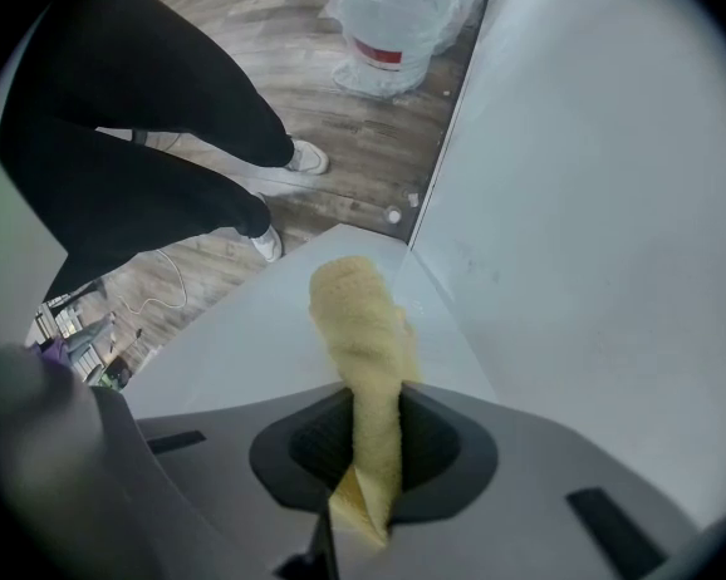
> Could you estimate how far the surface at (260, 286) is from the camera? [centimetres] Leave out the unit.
19.7
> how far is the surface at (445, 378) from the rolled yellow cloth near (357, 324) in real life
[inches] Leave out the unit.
4.0
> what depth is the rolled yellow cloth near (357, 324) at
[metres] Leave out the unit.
0.101
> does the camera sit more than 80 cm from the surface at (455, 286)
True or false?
false
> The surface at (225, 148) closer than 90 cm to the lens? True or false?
true
